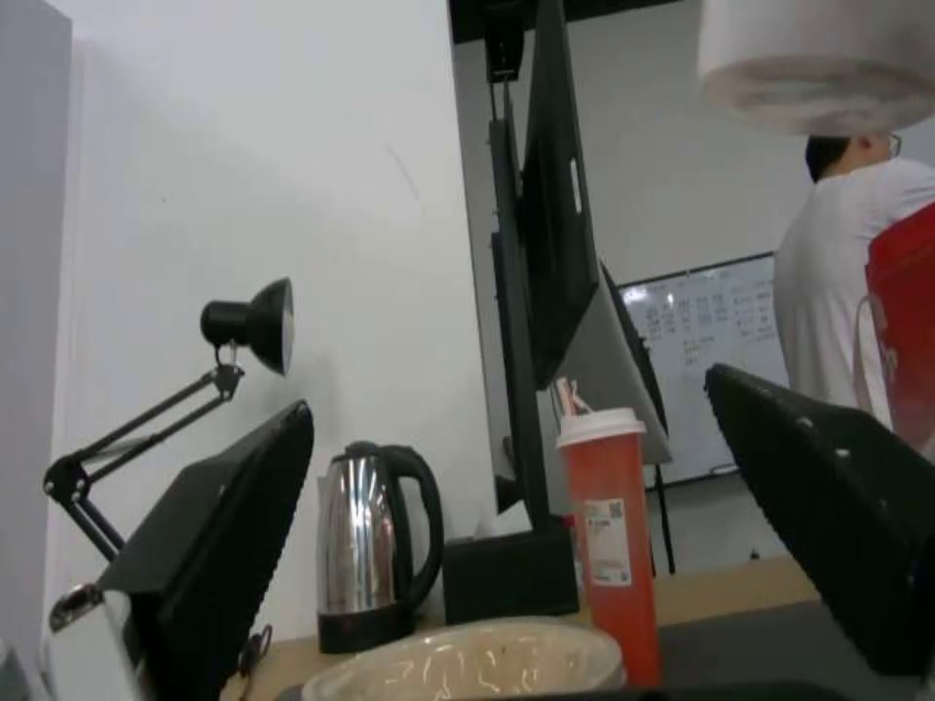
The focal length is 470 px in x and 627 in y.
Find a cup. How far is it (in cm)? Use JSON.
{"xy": [599, 444], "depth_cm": 45.9}
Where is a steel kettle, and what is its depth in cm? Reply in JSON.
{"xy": [371, 595], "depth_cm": 72.9}
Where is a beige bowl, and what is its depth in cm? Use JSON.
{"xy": [521, 655], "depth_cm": 36.2}
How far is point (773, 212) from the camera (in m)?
2.901
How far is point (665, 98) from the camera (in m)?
3.096
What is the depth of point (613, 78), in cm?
315.5
